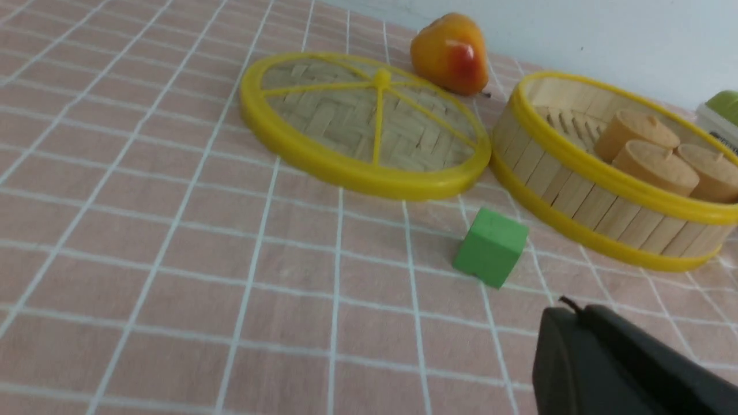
which one closer to camera, the surface at [398, 21] or the green cube located at [490, 246]?
the green cube located at [490, 246]
distance from camera to the surface at [661, 321] in mm?
365 mm
How much more distant from the viewpoint is the surface at [168, 91] than the surface at [26, 350] in mm?
194 mm
